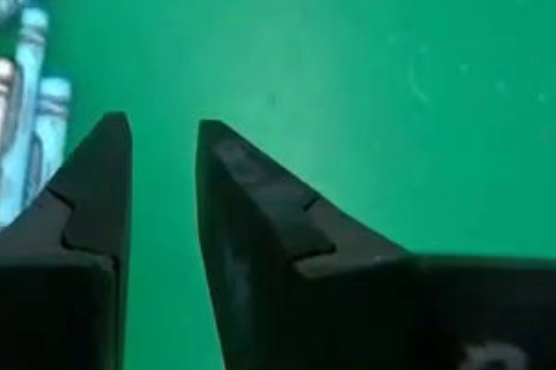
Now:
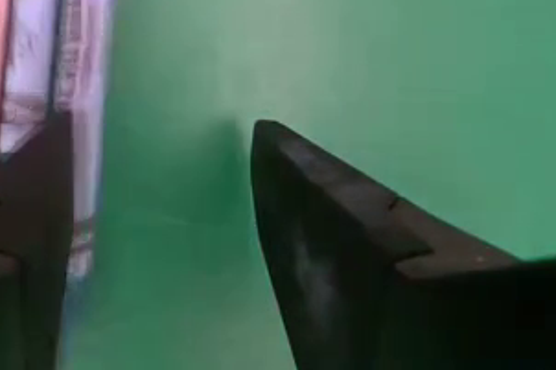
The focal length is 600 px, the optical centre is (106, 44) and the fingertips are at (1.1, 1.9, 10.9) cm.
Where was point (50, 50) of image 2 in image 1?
[21, 193]
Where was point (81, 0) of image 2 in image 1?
[43, 162]
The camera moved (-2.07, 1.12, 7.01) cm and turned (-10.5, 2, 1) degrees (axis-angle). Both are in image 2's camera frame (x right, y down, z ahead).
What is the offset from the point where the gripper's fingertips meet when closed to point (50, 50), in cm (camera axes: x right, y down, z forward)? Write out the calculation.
Same point in image 1: (21, 193)
Lens distortion: small
With the camera's turn undone = (21, 193) rotated by (10.5, -2, -1) degrees = (4, 82)
Shift in x = 4 - 50 = -46 px
Pixels from centre = 4 - 106 = -102 px
Depth = (focal length * move right - pixels from centre * move ahead) / shift = (600 * (-2.07) - (-102) * 7.01) / (-46) = (-1242 - (-715.02)) / (-46) = -526.98 / (-46) = 11.5 cm
Right of the camera = (x - centre x) * depth / focal length = (50 - 106) * 11.5 / 600 = -1.1 cm
Down from the camera = (y - centre y) * depth / focal length = (50 - 44) * 11.5 / 600 = 0.1 cm
Offset = (right, down, depth) - fingertips = (-1.1, 0.1, 11.5) - (1.1, 1.9, 10.9) = (-2.2, -1.8, 0.6) cm
Between the fingers? maybe
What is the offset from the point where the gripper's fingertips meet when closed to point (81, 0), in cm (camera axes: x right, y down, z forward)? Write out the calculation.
Same point in image 1: (43, 162)
Lens distortion: small
With the camera's turn undone = (43, 162) rotated by (10.5, -2, -1) degrees = (24, 52)
Shift in x = 24 - 81 = -57 px
Pixels from centre = 24 - 106 = -82 px
Depth = (focal length * move right - pixels from centre * move ahead) / shift = (600 * (-2.07) - (-82) * 7.01) / (-57) = (-1242 - (-574.82)) / (-57) = -667.18 / (-57) = 11.7 cm
Right of the camera = (x - centre x) * depth / focal length = (81 - 106) * 11.7 / 600 = -0.5 cm
Down from the camera = (y - centre y) * depth / focal length = (0 - 44) * 11.7 / 600 = -0.9 cm
Offset = (right, down, depth) - fingertips = (-0.5, -0.9, 11.7) - (1.1, 1.9, 10.9) = (-1.6, -2.8, 0.8) cm
Between the fingers? no
